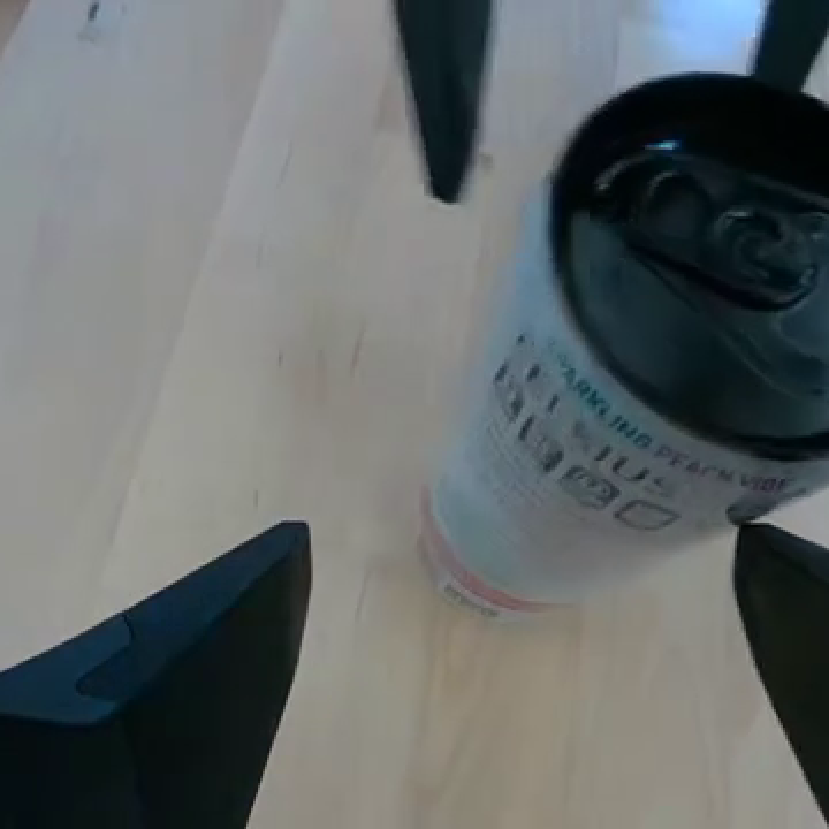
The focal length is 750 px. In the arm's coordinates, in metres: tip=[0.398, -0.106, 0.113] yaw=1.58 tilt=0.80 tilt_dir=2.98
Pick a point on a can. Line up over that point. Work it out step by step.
Can: at (726, 341)
Going straight down, the gripper lands at: (415, 661)
Error right in the picture ≈ 0.019 m
Error up in the picture ≈ 0.019 m
Picture right, in the arm's axes = (cos(yaw), sin(yaw)) = (cos(1.58), sin(1.58)) = (-0.009, 1.000)
Picture up, in the arm's axes = (-sin(yaw), cos(yaw)) = (-1.000, -0.009)
Move = error right · picture right + error up · picture up = 0.019 · (-0.009, 1.000) + 0.019 · (-1.000, -0.009) = (-0.019, 0.019) m
Goal = tip + move = (0.398, -0.106) + (-0.019, 0.019) = (0.379, -0.087) m
Distance to move = √((-0.019)² + 0.019²) = 0.027 m
Already lined up (within 0.02 m)? 0.027 ≥ 0.02, so no
